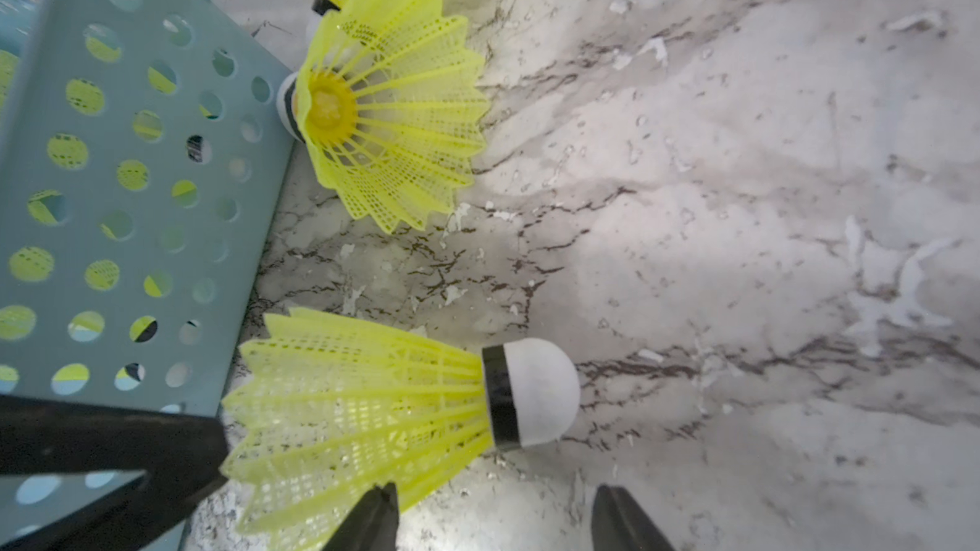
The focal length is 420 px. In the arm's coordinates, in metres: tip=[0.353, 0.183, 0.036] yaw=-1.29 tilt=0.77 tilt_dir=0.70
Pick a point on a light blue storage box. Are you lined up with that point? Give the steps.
Light blue storage box: at (99, 189)
Spot straight below the gripper: (521, 488)
Error right in the image ≈ -0.103 m
Error up in the image ≈ 0.076 m
Image right, in the arm's axes = (cos(yaw), sin(yaw)) = (cos(-1.29), sin(-1.29)) = (0.277, -0.961)
Image up, in the arm's axes = (-sin(yaw), cos(yaw)) = (0.961, 0.277)
Move = error right × image right + error up × image up = -0.103 × (0.277, -0.961) + 0.076 × (0.961, 0.277) = (0.045, 0.120) m
New position = tip + move = (0.353, 0.183) + (0.045, 0.120) = (0.398, 0.303) m
Length of the move = √(0.045² + 0.120²) = 0.128 m
Lined up (within 0.02 m)? 0.128 ≥ 0.02, so no
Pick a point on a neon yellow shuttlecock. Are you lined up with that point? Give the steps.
Neon yellow shuttlecock: at (363, 406)
Spot straight below the gripper: (521, 488)
Error right in the image ≈ -0.027 m
Error up in the image ≈ 0.022 m
Image right, in the arm's axes = (cos(yaw), sin(yaw)) = (cos(-1.29), sin(-1.29)) = (0.277, -0.961)
Image up, in the arm's axes = (-sin(yaw), cos(yaw)) = (0.961, 0.277)
Move = error right × image right + error up × image up = -0.027 × (0.277, -0.961) + 0.022 × (0.961, 0.277) = (0.014, 0.032) m
New position = tip + move = (0.353, 0.183) + (0.014, 0.032) = (0.367, 0.215) m
Length of the move = √(0.014² + 0.032²) = 0.035 m
Lined up (within 0.02 m)? 0.035 ≥ 0.02, so no
